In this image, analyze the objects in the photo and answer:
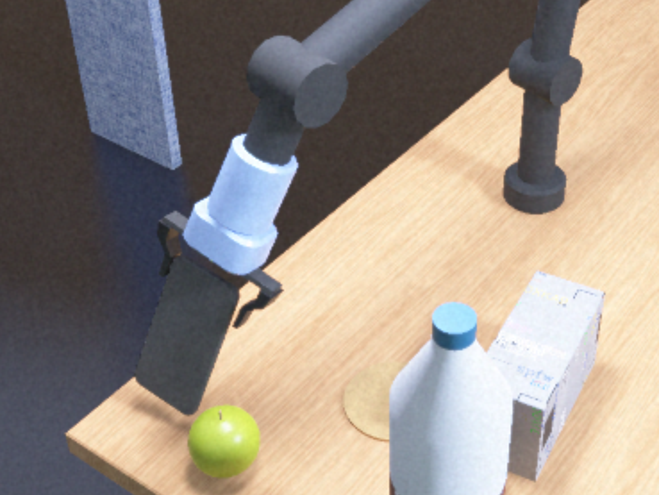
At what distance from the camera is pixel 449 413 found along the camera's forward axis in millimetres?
760

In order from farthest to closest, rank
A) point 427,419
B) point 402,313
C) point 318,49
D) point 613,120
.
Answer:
point 613,120 → point 402,313 → point 318,49 → point 427,419

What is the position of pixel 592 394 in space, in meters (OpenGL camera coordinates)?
(0.260, -0.145, -1.103)

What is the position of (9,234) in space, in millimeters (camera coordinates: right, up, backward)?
(-762, 32, -2732)

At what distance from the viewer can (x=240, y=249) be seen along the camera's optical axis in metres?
0.963

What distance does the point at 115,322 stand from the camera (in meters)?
2.487

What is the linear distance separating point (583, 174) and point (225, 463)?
24.31 inches

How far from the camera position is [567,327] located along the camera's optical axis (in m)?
1.036

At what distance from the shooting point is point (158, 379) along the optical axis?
1.081 m

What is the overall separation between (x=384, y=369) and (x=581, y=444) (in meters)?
0.208

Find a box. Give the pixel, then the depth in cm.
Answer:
(545, 363), 100.3 cm

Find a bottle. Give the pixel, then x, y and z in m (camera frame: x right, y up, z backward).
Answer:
(447, 469), at (0.082, -0.153, -0.780)

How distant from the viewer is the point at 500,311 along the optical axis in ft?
3.928

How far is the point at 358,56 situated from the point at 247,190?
0.145 m

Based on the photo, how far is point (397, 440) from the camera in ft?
2.613

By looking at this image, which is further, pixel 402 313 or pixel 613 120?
pixel 613 120

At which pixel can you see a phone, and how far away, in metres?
[186, 335], 1.049 metres

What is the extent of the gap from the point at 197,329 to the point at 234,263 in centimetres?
10.1

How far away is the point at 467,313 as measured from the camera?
750 millimetres
